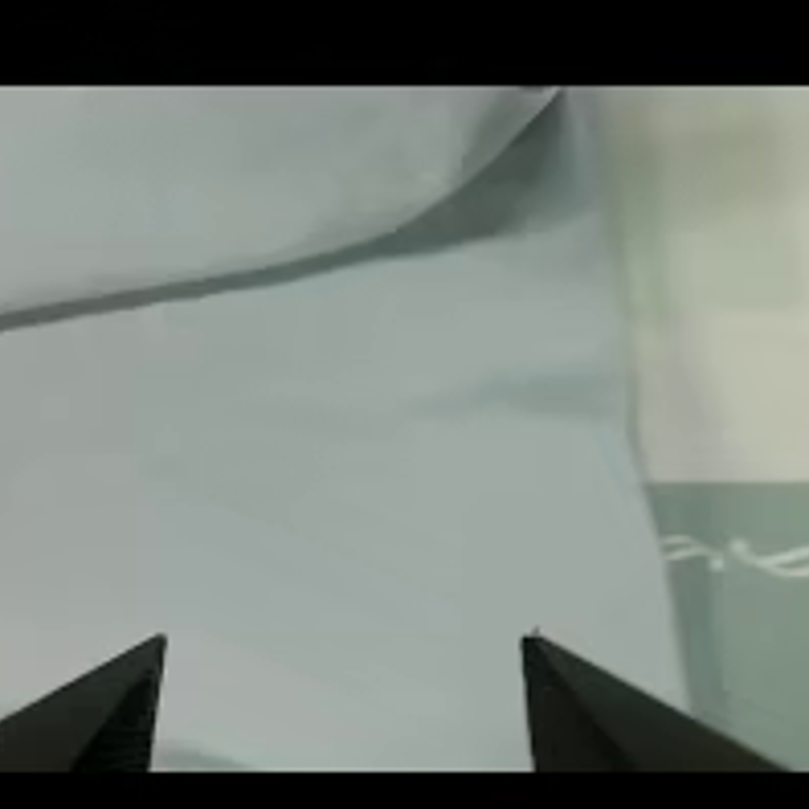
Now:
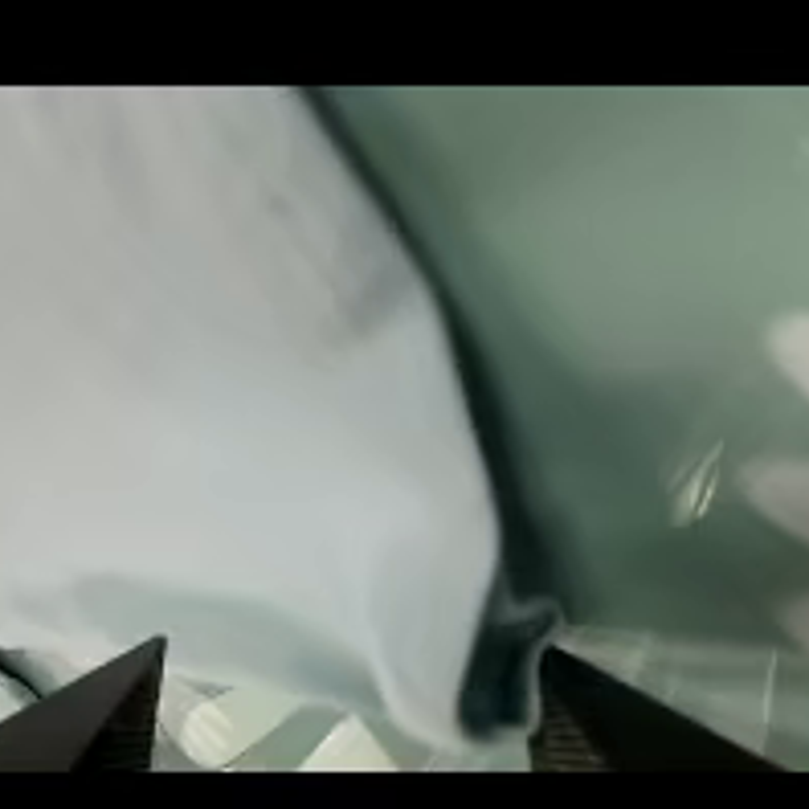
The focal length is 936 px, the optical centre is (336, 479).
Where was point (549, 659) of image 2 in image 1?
on the gripper
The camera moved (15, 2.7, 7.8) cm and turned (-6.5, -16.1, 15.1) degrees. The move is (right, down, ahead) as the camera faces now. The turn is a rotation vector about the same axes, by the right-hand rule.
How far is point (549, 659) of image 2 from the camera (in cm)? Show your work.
In image 1: it moves with the camera, so can't triangulate
Depth ~ 18.1 cm
